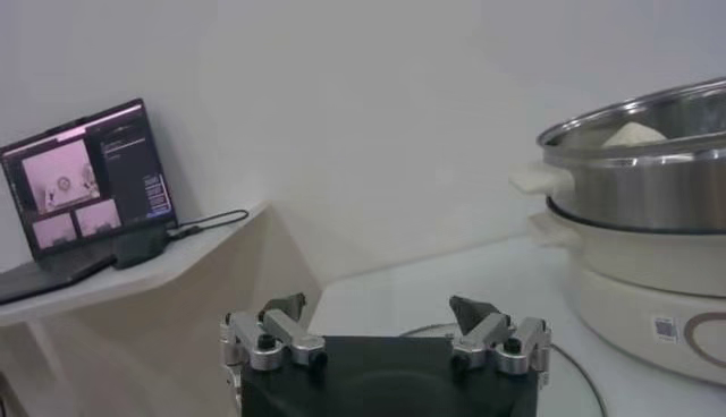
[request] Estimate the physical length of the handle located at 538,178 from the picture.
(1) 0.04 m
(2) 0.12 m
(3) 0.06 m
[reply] 3
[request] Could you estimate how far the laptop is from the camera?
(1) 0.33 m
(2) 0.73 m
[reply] 2
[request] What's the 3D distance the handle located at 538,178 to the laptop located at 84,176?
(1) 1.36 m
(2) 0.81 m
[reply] 2
